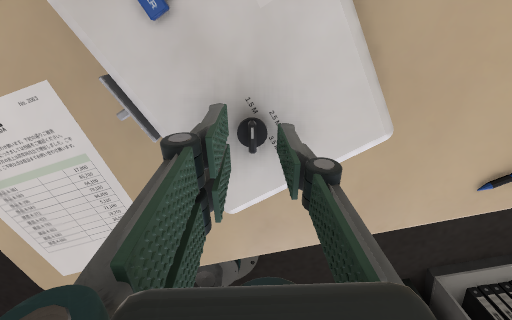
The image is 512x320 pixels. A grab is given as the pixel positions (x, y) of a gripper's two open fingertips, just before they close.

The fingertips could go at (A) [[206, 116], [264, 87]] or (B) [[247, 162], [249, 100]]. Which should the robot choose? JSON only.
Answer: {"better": "B", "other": "misses"}

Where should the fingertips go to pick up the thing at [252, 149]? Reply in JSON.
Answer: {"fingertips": [[226, 134], [278, 132]]}

